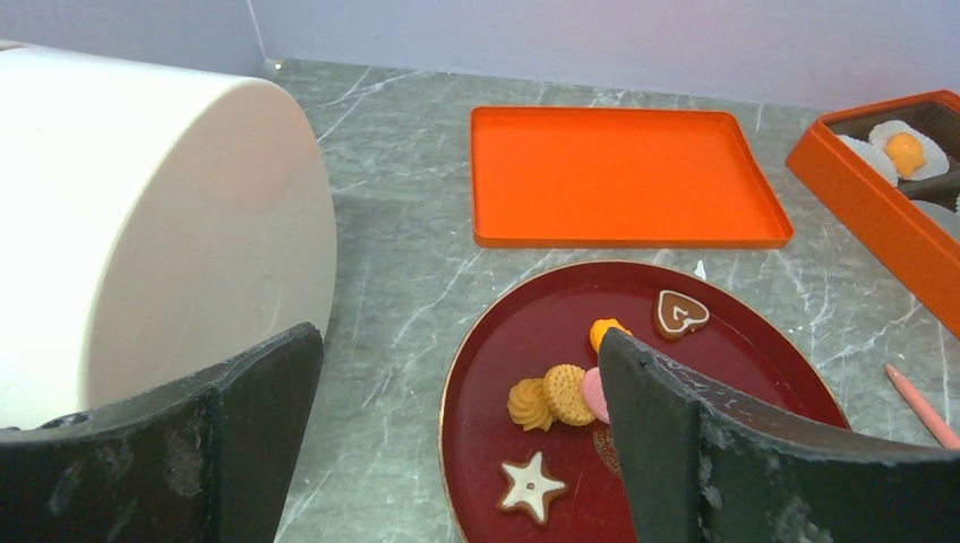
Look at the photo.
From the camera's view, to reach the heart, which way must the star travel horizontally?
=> right
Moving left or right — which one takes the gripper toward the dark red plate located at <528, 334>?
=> right
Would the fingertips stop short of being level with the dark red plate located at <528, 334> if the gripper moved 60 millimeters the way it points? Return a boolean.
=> true
